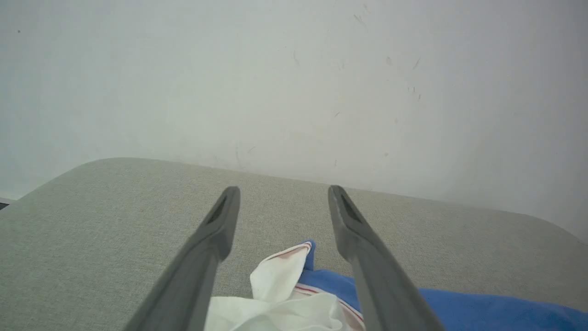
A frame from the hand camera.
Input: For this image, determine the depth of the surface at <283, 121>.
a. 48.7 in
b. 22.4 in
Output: b. 22.4 in
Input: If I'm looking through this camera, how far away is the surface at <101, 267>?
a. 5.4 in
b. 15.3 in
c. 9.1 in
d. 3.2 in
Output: c. 9.1 in
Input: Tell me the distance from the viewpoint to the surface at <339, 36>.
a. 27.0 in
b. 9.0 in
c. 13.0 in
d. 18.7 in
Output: d. 18.7 in
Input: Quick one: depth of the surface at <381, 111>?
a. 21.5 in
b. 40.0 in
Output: a. 21.5 in
